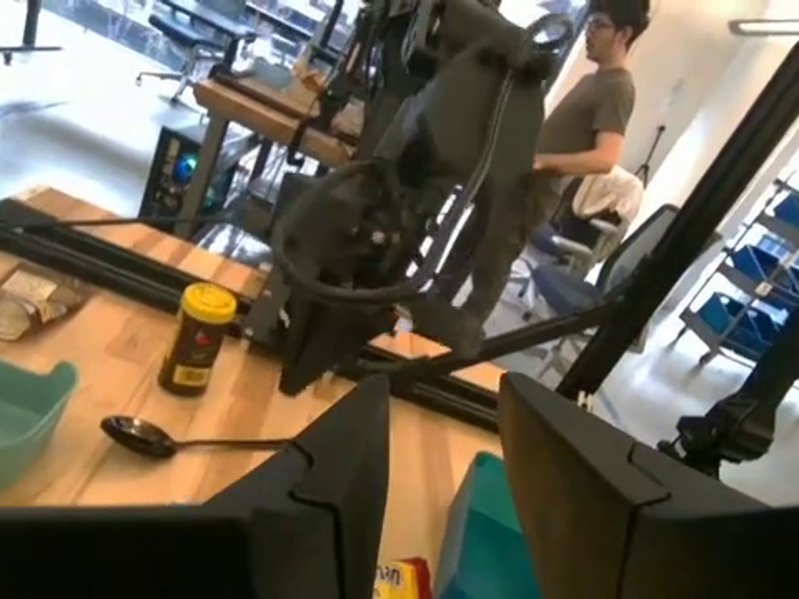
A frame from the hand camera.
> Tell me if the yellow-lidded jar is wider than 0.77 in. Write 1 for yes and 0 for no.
1
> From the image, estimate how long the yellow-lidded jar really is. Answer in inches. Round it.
5 in
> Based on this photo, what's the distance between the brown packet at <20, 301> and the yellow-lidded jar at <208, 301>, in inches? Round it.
7 in
